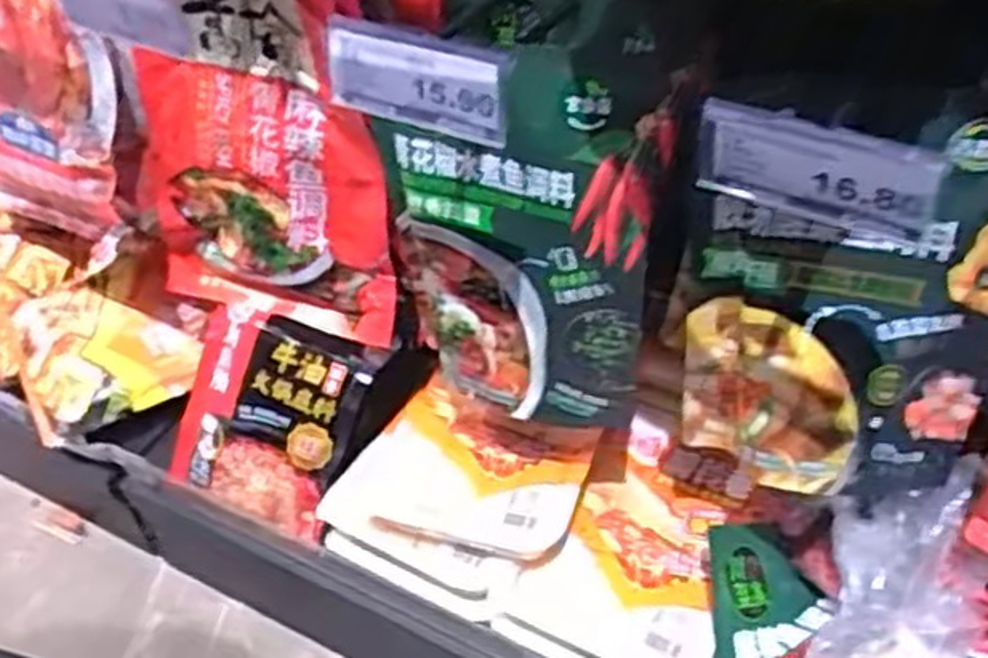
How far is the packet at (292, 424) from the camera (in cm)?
82.4
